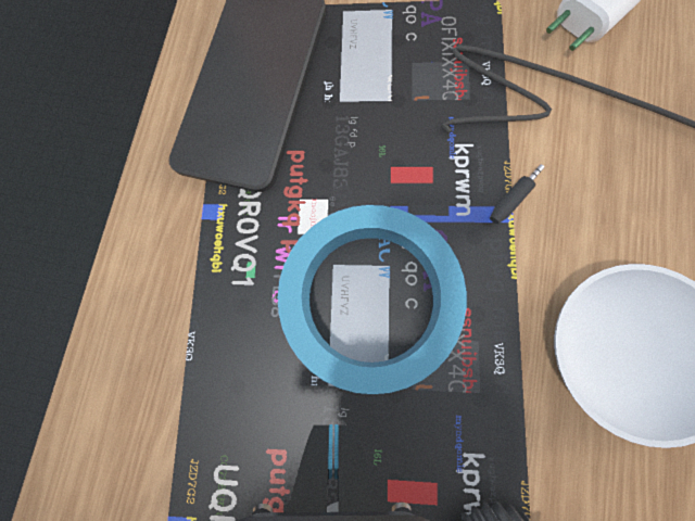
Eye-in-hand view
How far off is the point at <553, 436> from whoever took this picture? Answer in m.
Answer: Somewhere near 0.191 m.
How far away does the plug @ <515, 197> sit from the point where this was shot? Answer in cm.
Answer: Roughly 20.4 cm.
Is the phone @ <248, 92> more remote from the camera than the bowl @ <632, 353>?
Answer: yep
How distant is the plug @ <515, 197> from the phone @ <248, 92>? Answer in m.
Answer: approx 0.186 m
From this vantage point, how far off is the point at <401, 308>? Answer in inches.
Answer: 8.2 in, roughly.
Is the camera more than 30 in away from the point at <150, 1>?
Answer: yep
